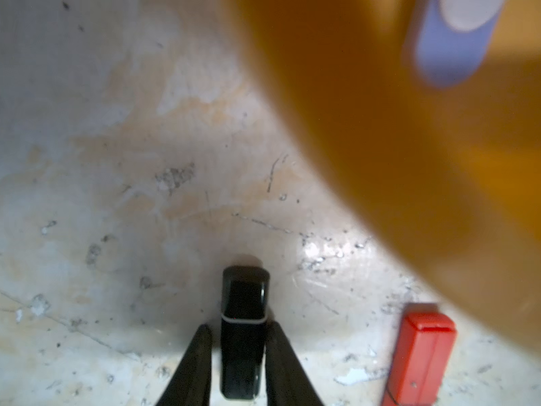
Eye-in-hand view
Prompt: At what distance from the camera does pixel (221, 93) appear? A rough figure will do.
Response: It's about 0.07 m away.

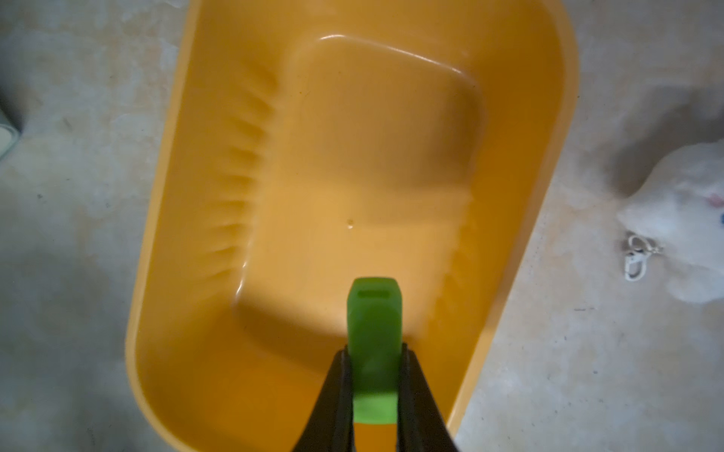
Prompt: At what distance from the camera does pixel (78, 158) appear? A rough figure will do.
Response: It's about 0.20 m away.

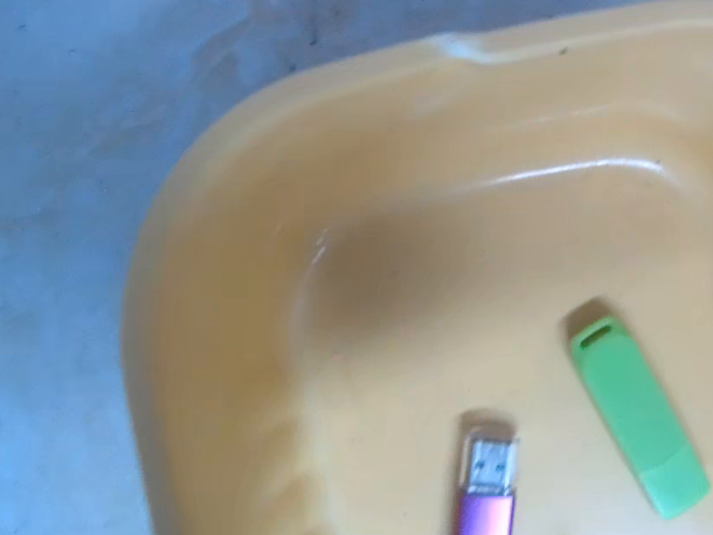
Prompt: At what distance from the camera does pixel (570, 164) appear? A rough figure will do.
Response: It's about 0.17 m away.

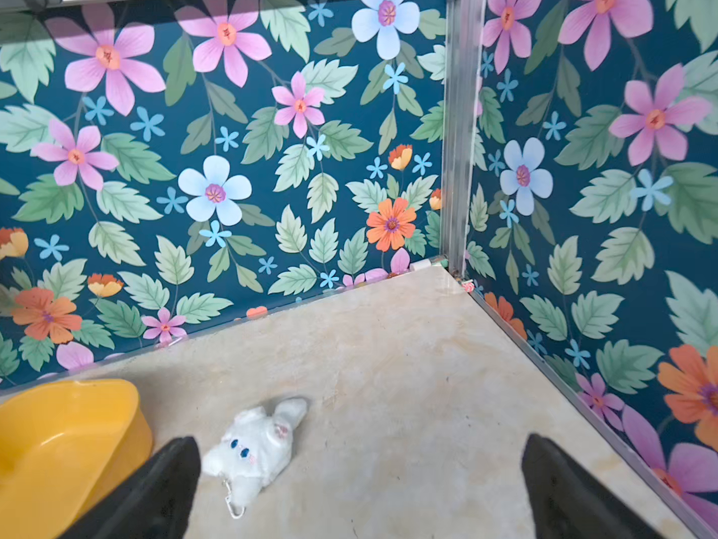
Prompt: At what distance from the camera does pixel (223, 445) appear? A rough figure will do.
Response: It's about 0.31 m away.

